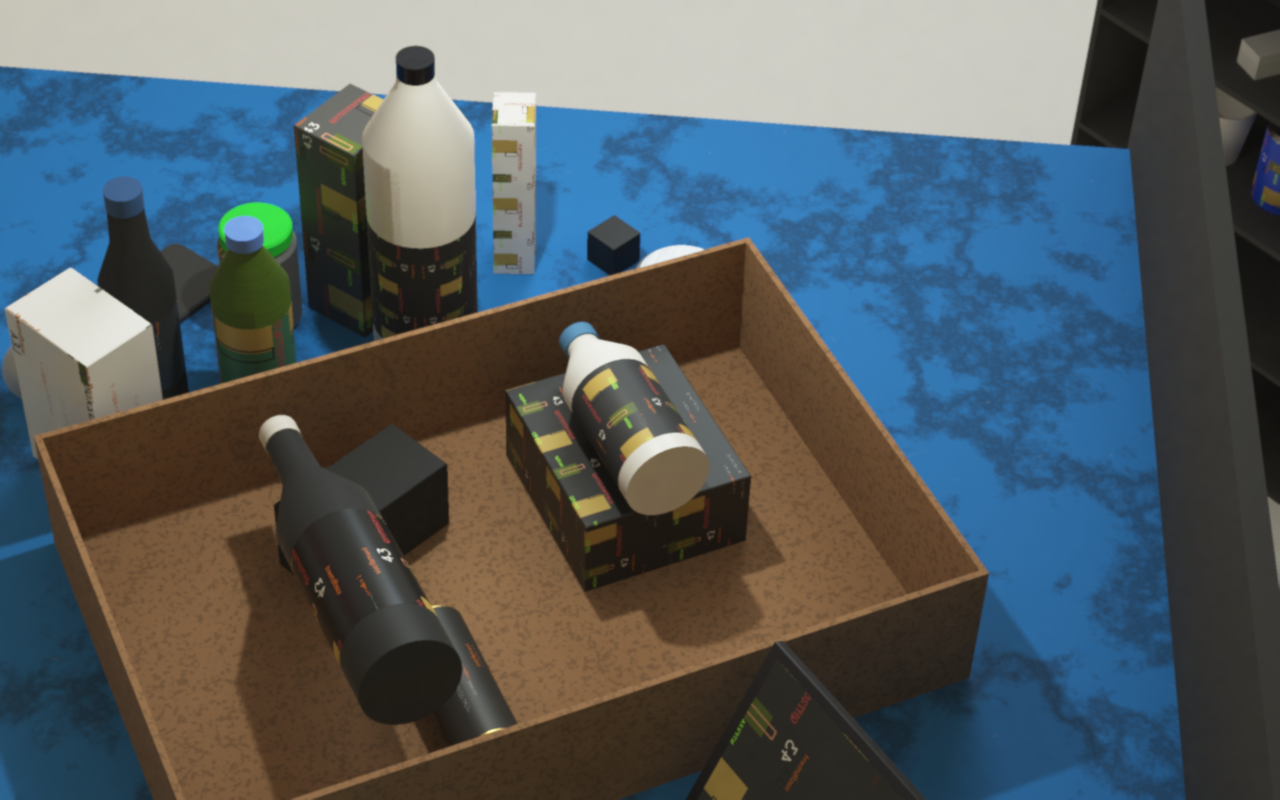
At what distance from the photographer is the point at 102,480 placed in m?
2.002

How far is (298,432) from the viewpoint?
198.2 centimetres

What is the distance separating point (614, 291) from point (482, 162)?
0.331 meters

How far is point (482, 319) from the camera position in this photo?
2060mm

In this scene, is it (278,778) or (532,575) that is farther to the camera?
(532,575)

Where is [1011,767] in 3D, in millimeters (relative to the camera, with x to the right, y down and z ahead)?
(274, 271, 1904)

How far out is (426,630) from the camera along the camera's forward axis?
1.772 metres

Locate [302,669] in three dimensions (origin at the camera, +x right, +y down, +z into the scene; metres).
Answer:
(-0.254, 0.203, 1.946)

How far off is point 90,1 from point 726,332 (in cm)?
204.3

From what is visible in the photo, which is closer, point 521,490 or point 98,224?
point 521,490

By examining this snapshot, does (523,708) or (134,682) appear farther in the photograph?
(523,708)

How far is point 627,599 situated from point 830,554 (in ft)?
0.552

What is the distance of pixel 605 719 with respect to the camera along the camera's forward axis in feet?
5.901

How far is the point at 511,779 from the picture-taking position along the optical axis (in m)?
1.799

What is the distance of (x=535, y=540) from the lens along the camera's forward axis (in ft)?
6.711

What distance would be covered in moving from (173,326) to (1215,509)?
2.712 ft

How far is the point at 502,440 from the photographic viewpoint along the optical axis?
6.964 feet
